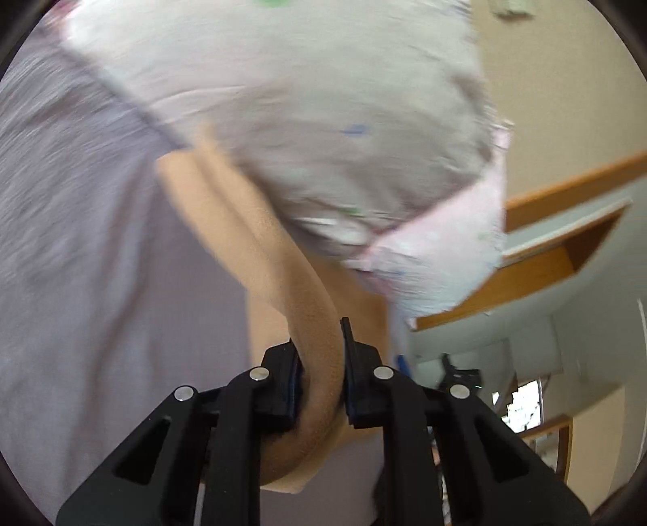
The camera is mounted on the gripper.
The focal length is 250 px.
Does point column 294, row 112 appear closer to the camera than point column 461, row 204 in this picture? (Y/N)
Y

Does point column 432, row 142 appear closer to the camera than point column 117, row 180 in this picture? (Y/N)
N

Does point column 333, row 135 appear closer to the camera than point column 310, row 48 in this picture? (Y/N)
N

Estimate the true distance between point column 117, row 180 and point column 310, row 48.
Approx. 16.0 centimeters

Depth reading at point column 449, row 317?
Approx. 174.9 centimeters

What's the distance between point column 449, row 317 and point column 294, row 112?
Approx. 196.4 centimeters

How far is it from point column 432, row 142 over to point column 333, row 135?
Approx. 11.5 centimeters

